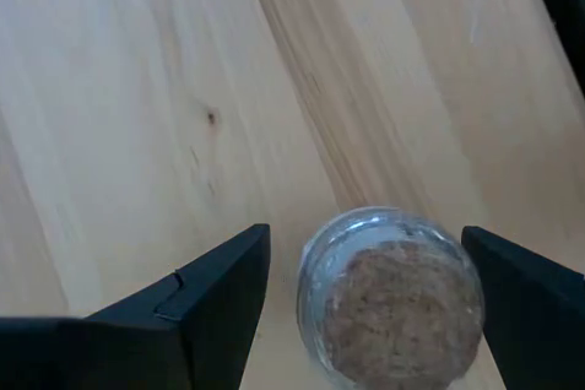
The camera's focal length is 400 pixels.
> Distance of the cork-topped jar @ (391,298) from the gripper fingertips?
I'd put it at 38 millimeters.
